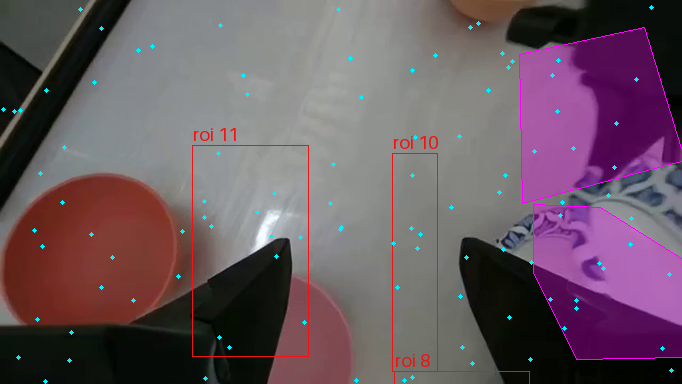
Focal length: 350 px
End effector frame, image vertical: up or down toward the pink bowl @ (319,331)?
Down.

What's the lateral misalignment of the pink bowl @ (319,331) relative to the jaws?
36 millimeters to the left.

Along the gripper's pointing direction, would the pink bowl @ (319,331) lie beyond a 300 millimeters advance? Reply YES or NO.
NO.

